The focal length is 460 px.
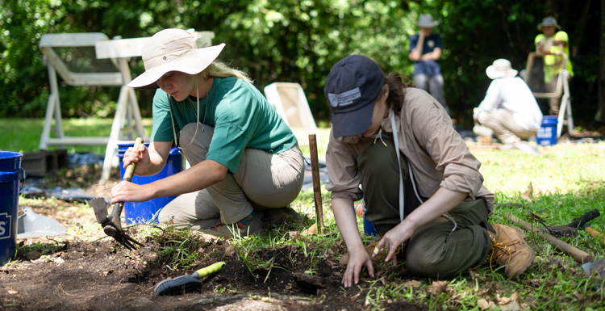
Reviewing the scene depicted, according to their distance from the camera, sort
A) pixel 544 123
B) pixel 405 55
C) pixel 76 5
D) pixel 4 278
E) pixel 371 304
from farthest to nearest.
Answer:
pixel 76 5, pixel 405 55, pixel 544 123, pixel 4 278, pixel 371 304

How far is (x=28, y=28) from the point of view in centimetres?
1229

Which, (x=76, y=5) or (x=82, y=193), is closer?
(x=82, y=193)

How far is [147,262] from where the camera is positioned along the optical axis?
2197mm

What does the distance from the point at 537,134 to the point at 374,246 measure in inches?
196

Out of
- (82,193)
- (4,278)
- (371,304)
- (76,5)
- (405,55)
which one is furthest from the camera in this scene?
(76,5)

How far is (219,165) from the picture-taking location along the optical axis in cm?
209

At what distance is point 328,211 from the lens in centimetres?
310

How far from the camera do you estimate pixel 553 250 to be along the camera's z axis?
2.12 m

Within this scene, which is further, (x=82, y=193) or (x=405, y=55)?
(x=405, y=55)

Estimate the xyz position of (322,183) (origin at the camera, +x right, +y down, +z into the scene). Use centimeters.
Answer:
(18, 25, 409)

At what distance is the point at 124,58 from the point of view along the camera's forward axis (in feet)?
15.5

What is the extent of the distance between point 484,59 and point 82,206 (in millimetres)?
8019

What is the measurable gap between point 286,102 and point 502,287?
5440 millimetres

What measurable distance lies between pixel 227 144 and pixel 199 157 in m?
0.39

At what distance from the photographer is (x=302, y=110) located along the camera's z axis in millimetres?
7047

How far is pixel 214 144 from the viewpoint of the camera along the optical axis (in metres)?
2.10

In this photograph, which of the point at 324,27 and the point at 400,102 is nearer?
the point at 400,102

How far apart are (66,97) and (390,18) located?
30.4 ft

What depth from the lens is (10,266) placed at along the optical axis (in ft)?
7.23

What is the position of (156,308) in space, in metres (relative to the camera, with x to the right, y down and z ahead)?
(-0.54, 0.56, 1.69)

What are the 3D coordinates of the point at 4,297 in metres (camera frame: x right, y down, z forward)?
(-1.18, 0.56, 1.81)

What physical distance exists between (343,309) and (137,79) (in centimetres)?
138
